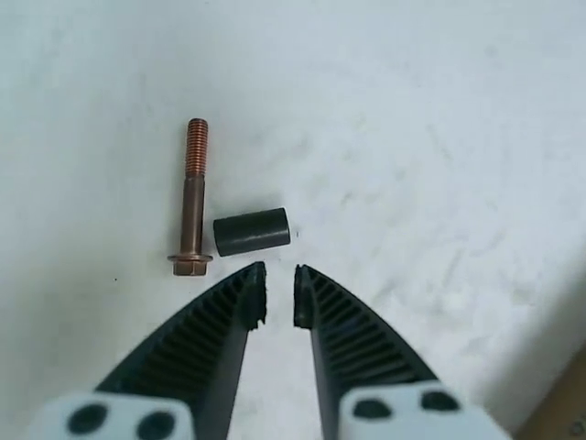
(1) The spot at pixel (21, 372) to the black tubular sleeve seen at (252, 233), how far? Roughly is fine.
Solution: 5 inches.
(2) Along the viewing direction, how far away is the black tubular sleeve seen at (252, 233)? Roughly is fine.
Solution: 7 inches.
(3) Tell me the distance between the spot at pixel (543, 118) and the spot at pixel (320, 136). Roughly is fine.
Solution: 4 inches.
(4) Give the depth of the spot at pixel (152, 261) relative to the camera. Roughly is fine.
Solution: 8 inches.
(5) Camera-to-spot at pixel (21, 372) range? Roughly is fine.
Solution: 8 inches.
(6) Depth of the spot at pixel (329, 350) from the viewer? Roughly is fine.
Solution: 4 inches.
(7) Camera-to-spot at pixel (320, 136) range? Roughly is fine.
Solution: 8 inches.
(8) What is the depth value of the spot at pixel (543, 118)? Roughly is fine.
Solution: 8 inches.
